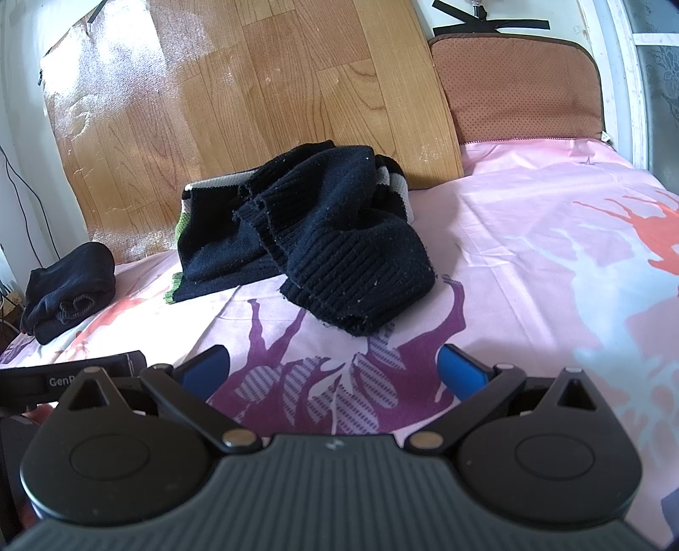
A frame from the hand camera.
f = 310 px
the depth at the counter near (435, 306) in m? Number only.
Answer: not found
Any crumpled dark sweater in view? Answer yes or no.
Answer: yes
